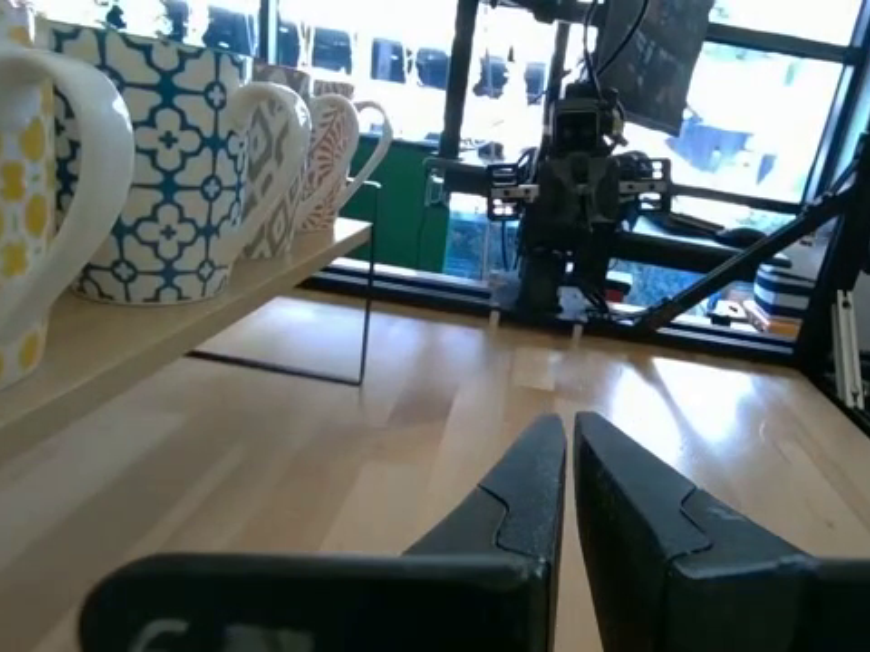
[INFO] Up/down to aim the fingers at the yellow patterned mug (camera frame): up
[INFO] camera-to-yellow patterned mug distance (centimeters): 16
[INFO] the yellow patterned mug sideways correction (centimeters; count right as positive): -15
